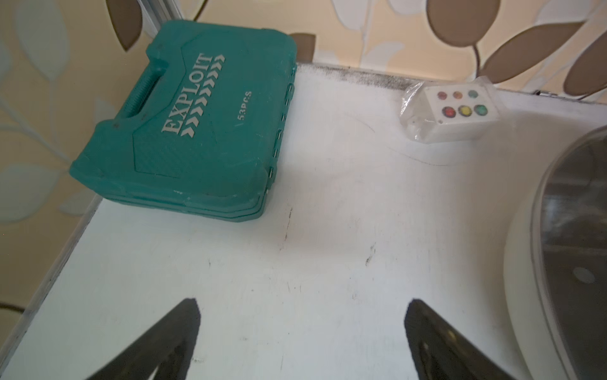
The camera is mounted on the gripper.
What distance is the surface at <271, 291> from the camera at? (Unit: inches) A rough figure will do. 8
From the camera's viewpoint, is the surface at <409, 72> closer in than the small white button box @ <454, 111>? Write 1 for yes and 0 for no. 0
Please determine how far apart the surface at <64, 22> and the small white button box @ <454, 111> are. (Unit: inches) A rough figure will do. 18
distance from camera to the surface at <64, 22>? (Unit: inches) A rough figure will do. 9
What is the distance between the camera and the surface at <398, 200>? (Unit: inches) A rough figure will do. 10
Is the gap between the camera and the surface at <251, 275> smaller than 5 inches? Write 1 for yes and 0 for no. 0
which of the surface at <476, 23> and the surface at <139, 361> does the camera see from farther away surface at <476, 23>
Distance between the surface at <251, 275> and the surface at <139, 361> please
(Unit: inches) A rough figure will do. 6
